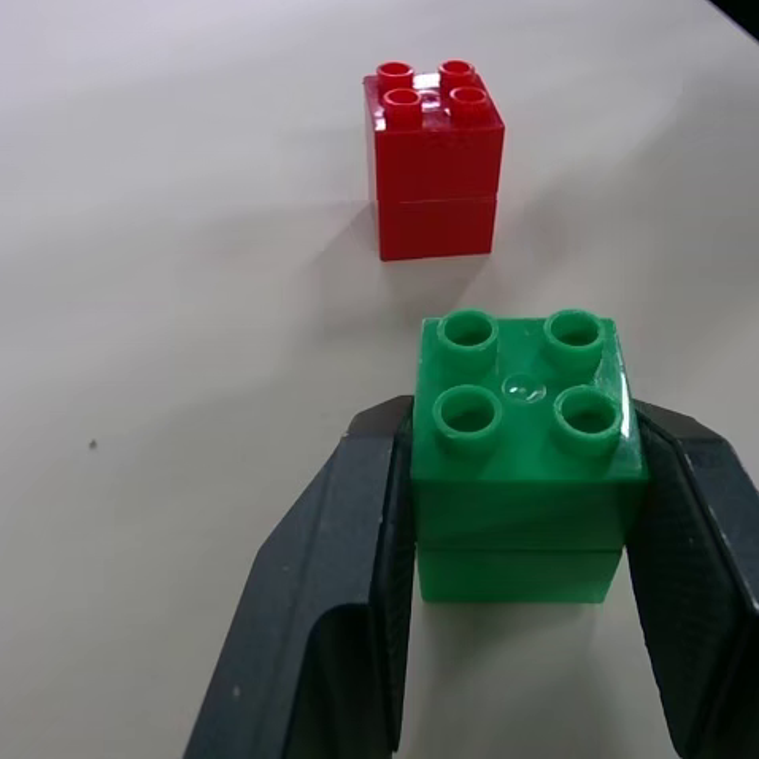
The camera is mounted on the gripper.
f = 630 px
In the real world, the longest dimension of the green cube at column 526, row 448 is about 46 millimeters.
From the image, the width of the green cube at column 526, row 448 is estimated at 29 millimeters.
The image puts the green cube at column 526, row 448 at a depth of 80 millimeters.
